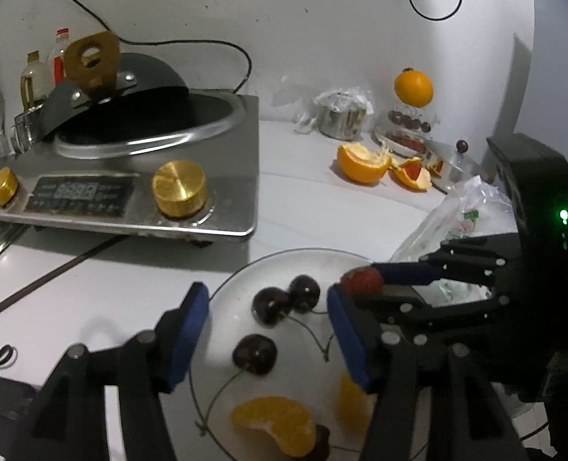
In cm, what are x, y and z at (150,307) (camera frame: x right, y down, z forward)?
(-10.8, 6.4, 17.8)

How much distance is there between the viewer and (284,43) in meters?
0.47

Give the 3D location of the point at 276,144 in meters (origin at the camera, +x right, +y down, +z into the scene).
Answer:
(-0.013, -0.167, 0.468)

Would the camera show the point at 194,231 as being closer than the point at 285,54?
Yes

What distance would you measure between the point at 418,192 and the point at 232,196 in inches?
14.56

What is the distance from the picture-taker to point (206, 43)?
42.3 cm

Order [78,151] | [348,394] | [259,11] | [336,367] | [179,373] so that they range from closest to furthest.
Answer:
[179,373] < [348,394] < [336,367] < [78,151] < [259,11]

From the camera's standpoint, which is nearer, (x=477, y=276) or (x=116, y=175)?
(x=477, y=276)

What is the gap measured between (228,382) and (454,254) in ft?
0.62

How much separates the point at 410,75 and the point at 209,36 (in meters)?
0.46

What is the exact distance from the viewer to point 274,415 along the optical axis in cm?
10.9

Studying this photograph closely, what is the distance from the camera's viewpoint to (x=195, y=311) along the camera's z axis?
0.10m

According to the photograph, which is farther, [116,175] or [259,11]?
[259,11]

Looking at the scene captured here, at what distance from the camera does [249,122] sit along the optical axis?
0.31 m

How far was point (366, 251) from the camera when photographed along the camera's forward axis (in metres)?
0.27

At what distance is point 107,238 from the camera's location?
0.22 metres

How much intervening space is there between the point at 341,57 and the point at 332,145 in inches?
9.74

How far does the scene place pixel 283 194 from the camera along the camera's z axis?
1.097 feet

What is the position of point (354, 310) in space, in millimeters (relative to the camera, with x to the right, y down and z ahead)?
(29, 33, 96)

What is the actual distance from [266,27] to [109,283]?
580mm

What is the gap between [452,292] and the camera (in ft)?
0.78

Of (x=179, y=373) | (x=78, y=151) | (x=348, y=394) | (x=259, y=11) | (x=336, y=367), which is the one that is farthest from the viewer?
(x=259, y=11)

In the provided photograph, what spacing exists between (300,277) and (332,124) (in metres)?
0.45
